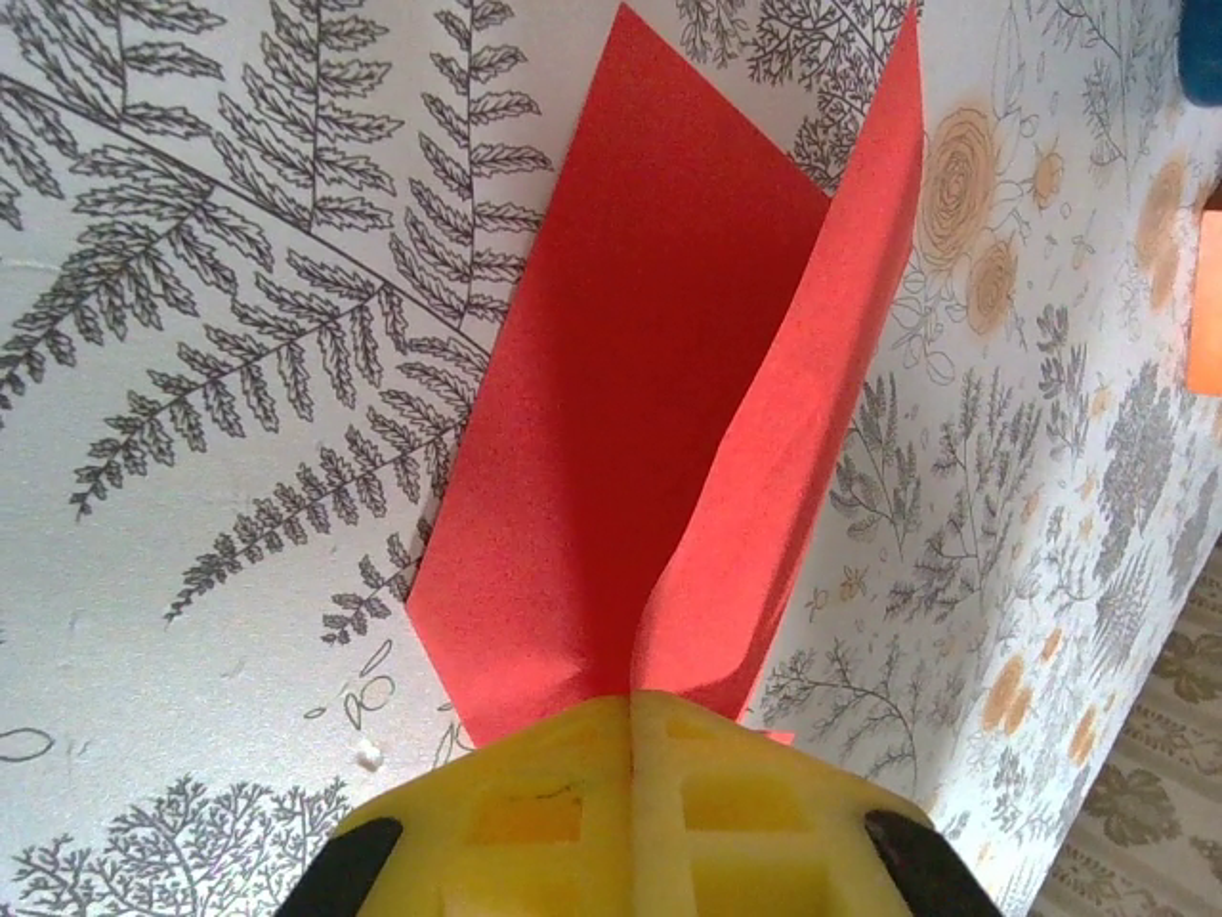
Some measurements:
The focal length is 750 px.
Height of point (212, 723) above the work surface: 0.0 centimetres
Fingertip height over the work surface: 4.4 centimetres
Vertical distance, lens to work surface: 9.9 centimetres
